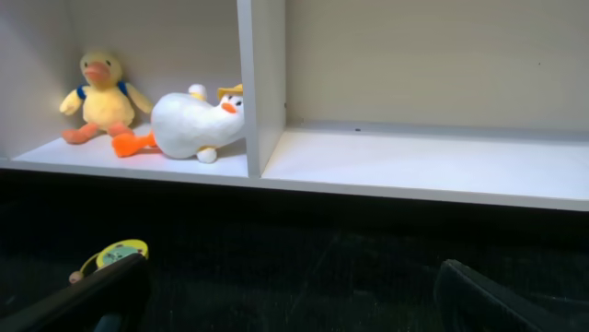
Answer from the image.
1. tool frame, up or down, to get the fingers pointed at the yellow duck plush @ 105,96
down
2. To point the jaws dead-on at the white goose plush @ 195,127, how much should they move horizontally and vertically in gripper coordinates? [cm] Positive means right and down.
(-11.3, 4.5)
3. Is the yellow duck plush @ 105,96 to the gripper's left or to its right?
left
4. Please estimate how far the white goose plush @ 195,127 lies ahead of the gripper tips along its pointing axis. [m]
0.242
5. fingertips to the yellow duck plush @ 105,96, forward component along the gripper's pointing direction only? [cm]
33.7
